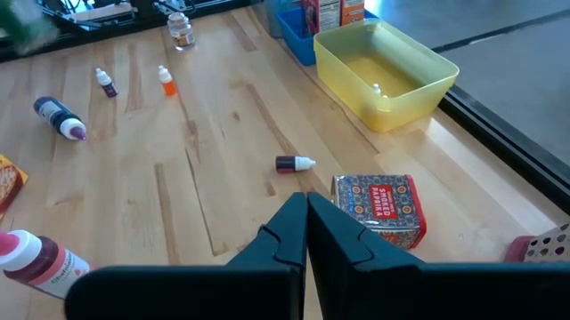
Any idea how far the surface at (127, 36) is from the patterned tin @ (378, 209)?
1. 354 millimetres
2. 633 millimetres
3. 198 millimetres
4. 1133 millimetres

2

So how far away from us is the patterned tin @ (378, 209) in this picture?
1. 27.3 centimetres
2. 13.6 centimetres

1

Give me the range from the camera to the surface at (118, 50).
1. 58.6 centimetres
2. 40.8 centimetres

1

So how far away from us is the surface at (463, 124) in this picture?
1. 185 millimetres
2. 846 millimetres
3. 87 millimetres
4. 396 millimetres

4

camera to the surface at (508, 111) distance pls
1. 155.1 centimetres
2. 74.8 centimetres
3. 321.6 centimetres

1

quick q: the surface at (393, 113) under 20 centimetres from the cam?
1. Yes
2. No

2

